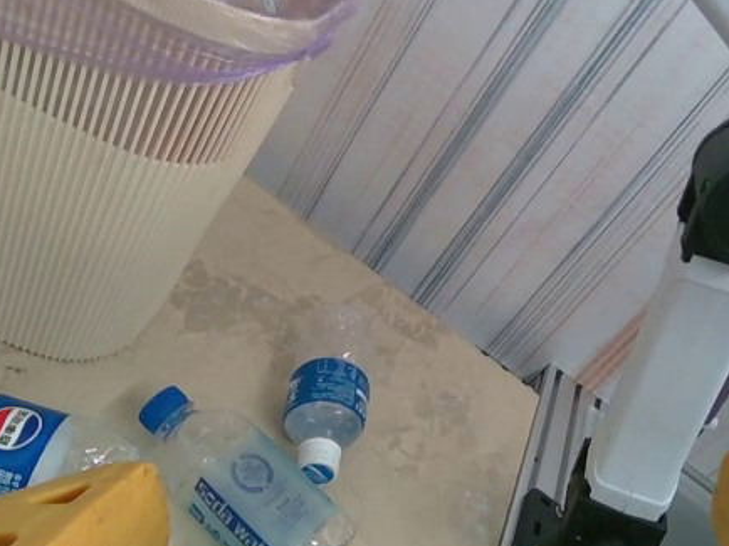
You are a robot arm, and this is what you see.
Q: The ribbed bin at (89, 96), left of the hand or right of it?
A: I'm going with left.
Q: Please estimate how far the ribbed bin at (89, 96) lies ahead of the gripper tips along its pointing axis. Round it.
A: Roughly 0.26 meters ahead of the tips.
